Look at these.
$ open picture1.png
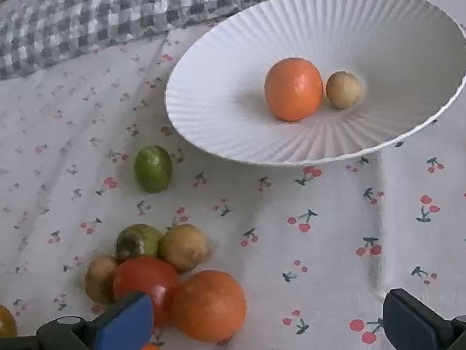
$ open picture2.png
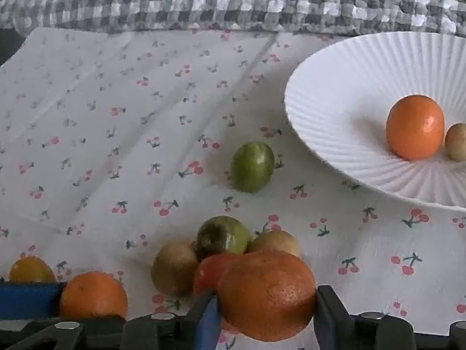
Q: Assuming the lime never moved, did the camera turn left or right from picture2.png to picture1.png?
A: Right.
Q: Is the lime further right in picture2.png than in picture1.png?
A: Yes.
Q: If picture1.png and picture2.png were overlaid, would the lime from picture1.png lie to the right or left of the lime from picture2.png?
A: Left.
